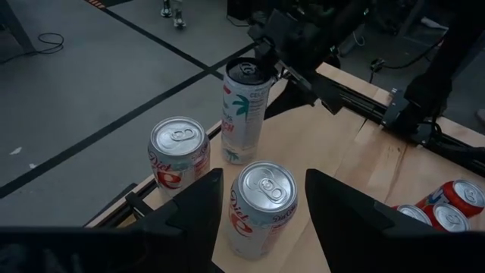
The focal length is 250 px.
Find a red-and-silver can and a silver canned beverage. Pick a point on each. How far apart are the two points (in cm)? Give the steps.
Red-and-silver can: pixel (263, 189), depth ≈ 21.9 cm
Silver canned beverage: pixel (179, 144), depth ≈ 24.2 cm
Offset in the image plane ≈ 9.1 cm
Depth offset = 24.2 − 21.9 = 2.3 cm
Distance = √(offset in the image plane² + depth offset²) = √(9.1² + 2.3²) = 9.4 cm
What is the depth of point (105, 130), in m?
1.63
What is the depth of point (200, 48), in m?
2.46
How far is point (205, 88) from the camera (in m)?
2.06
